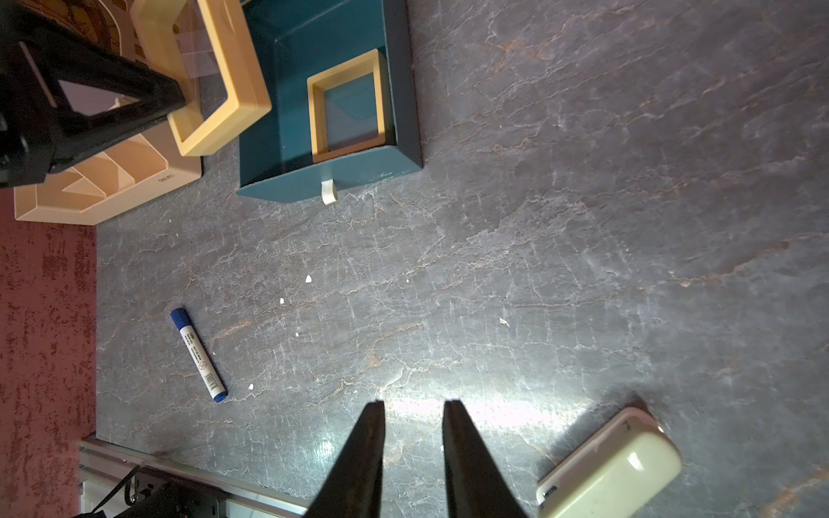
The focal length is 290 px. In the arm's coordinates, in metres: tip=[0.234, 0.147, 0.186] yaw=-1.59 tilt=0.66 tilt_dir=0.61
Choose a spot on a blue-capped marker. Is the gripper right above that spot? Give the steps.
Blue-capped marker: pixel (198, 355)
Going straight down, the gripper lands at: (493, 327)
Offset right in the image ≈ -0.389 m
Offset up in the image ≈ -0.063 m
Image right, in the arm's axes = (cos(yaw), sin(yaw)) = (cos(-1.59), sin(-1.59)) = (-0.019, -1.000)
Image up, in the arm's axes = (-sin(yaw), cos(yaw)) = (1.000, -0.019)
Move = offset right × image right + offset up × image up = -0.389 × (-0.019, -1.000) + (-0.063) × (1.000, -0.019) = (-0.056, 0.390) m
Goal = tip + move = (0.234, 0.147) + (-0.056, 0.390) = (0.178, 0.537) m
Length of the move = √((-0.056)² + 0.390²) = 0.394 m
Lined up (within 0.02 m)? 0.394 ≥ 0.02, so no
